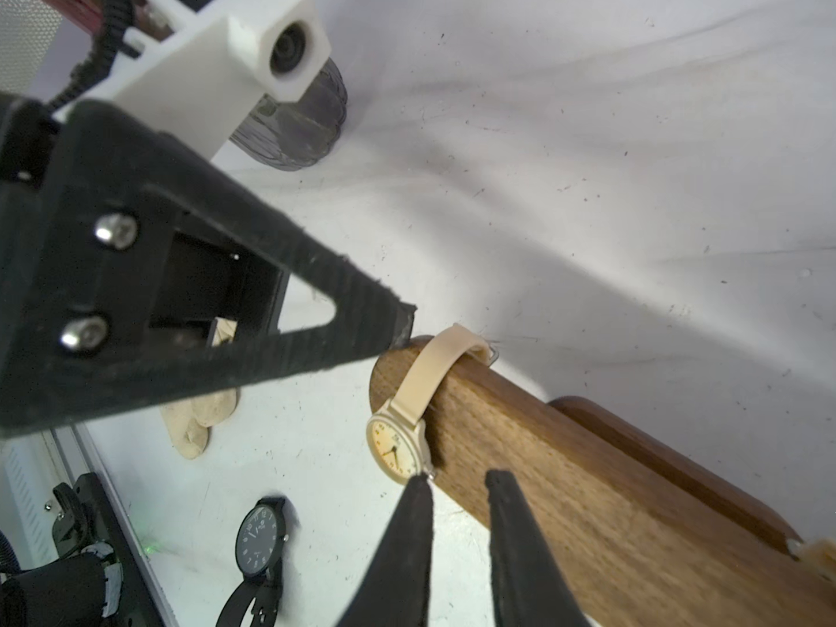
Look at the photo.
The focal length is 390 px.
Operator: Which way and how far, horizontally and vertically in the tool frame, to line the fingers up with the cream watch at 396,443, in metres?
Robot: 0.025 meters left and 0.040 meters down.
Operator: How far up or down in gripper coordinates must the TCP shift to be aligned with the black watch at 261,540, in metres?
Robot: 0.193 meters down.
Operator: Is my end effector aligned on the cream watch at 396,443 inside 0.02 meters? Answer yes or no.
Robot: No.
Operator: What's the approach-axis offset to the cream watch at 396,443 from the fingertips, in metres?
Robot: 0.049 meters.
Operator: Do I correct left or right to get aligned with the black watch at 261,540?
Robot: Left.
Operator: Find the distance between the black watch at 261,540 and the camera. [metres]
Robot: 0.274 meters.
